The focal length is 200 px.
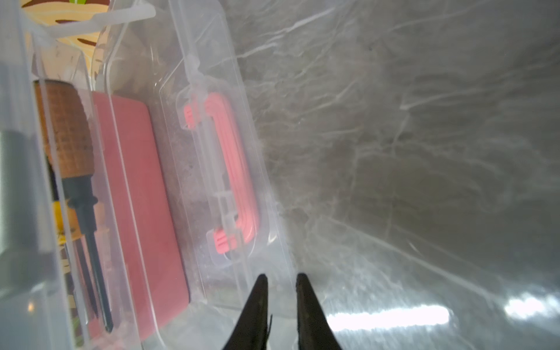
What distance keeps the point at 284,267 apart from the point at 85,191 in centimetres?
16.0

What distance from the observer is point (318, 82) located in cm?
12.0

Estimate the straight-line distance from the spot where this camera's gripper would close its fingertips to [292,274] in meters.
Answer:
0.06

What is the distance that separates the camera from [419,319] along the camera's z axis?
101 millimetres

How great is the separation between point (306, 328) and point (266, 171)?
0.10m

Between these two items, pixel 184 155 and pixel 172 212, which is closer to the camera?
pixel 184 155

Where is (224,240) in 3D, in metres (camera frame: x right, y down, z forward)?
(-0.051, 0.058, 0.184)

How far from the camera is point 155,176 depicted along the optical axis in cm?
24.4

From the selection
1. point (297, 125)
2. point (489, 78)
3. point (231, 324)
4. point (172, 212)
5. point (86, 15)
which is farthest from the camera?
point (86, 15)

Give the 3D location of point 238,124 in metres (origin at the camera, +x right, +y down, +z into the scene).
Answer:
(-0.034, -0.039, 0.164)

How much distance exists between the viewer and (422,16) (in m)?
0.09

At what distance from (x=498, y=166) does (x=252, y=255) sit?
156 millimetres

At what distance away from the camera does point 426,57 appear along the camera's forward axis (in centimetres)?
9.0

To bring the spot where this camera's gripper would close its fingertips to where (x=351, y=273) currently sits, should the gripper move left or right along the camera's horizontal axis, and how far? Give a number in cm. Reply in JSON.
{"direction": "right", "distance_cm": 4.4}

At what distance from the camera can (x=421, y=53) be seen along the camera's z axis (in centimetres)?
9.0

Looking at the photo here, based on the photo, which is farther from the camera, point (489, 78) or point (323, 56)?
point (323, 56)

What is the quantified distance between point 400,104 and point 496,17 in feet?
0.13

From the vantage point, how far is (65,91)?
14.1cm

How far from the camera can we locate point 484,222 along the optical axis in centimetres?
8.4

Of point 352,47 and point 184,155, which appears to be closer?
point 352,47

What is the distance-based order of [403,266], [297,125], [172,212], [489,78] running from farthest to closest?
[172,212] > [297,125] > [403,266] > [489,78]

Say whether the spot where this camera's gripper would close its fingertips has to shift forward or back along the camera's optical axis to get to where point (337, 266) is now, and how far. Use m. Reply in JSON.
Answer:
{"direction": "forward", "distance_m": 0.030}

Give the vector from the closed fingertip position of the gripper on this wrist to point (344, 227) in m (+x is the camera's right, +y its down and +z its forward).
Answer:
(0.040, -0.021, 0.025)

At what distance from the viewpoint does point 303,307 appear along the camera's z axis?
7.3 centimetres

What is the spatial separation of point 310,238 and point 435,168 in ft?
0.26

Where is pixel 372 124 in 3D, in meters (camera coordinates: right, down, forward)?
(0.049, -0.025, 0.105)

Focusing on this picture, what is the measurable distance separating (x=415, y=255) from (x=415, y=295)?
0.02m
